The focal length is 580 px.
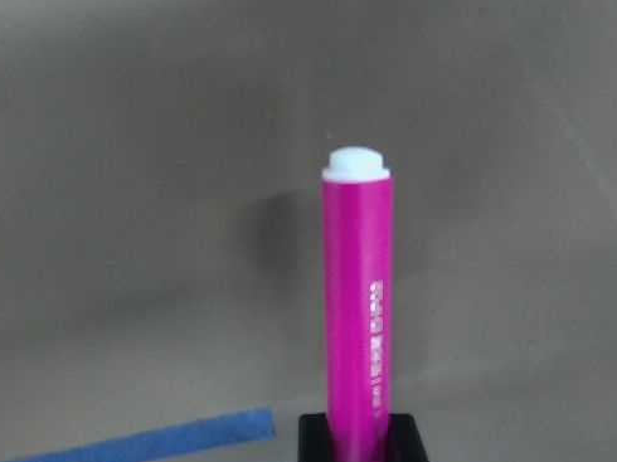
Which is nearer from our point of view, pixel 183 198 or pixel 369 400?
pixel 369 400

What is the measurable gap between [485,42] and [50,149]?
0.12 m

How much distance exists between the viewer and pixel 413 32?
144 millimetres

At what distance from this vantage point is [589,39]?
0.14 m

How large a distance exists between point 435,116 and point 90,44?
9.0 cm

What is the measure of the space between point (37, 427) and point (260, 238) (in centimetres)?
9.3

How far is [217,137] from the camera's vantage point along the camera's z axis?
15.4 cm

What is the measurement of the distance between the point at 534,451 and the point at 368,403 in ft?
0.20

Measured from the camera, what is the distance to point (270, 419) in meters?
0.17

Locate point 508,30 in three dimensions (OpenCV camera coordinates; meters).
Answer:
(0.048, -0.049, 0.142)

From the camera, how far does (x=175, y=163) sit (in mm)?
156

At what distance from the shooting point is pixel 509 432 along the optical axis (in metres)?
0.17

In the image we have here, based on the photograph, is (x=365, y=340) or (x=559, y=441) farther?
(x=559, y=441)

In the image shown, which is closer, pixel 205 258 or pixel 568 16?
pixel 568 16

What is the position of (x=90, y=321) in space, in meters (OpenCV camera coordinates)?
(-0.063, 0.026, 0.169)

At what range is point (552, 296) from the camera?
0.16 metres

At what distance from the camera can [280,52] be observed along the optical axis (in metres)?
0.15
